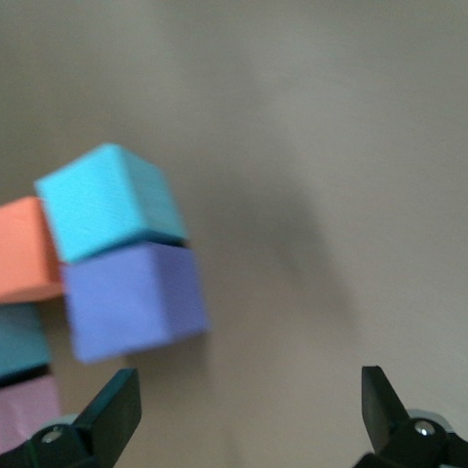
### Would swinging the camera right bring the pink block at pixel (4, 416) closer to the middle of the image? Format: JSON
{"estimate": "no"}

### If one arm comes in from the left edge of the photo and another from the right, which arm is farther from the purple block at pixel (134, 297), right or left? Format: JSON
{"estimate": "right"}

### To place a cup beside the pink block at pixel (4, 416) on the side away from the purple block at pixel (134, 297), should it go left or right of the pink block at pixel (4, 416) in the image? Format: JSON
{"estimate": "left"}

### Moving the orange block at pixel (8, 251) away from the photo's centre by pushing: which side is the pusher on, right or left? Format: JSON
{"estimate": "right"}

